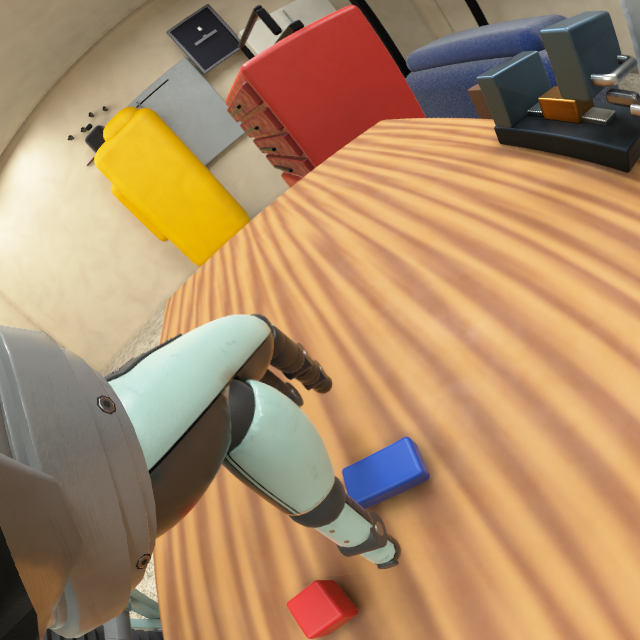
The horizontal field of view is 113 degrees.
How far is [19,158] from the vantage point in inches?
92.87

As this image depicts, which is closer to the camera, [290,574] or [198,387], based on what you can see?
[198,387]

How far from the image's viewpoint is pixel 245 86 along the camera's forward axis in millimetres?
950

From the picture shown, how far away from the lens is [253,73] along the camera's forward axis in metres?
0.899

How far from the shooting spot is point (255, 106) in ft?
3.445

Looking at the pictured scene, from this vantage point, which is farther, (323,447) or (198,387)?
(323,447)

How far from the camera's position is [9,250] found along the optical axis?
110.06 inches

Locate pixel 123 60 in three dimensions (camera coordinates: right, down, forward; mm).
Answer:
(-2201, -2907, 2347)

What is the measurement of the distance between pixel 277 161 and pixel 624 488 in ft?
6.040

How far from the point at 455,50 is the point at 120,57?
343.2 cm

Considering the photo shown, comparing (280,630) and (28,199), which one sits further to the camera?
(28,199)

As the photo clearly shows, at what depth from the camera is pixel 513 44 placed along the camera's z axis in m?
1.167

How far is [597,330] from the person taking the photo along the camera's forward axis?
0.157m

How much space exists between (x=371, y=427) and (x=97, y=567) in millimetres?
209

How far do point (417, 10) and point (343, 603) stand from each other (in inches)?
215.75

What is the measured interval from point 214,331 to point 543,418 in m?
0.180

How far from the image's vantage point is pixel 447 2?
2493 mm

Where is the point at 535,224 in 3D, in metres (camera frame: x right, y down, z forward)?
(0.192, -0.085, 0.238)

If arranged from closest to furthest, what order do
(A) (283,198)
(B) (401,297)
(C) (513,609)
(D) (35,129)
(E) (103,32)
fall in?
1. (C) (513,609)
2. (B) (401,297)
3. (A) (283,198)
4. (E) (103,32)
5. (D) (35,129)

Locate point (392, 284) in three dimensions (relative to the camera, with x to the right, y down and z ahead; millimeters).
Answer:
(69, -34, 304)

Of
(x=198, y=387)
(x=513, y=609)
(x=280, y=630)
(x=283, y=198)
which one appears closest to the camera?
(x=198, y=387)

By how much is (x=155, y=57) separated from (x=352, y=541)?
4.266m

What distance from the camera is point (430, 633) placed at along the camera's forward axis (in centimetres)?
10.9
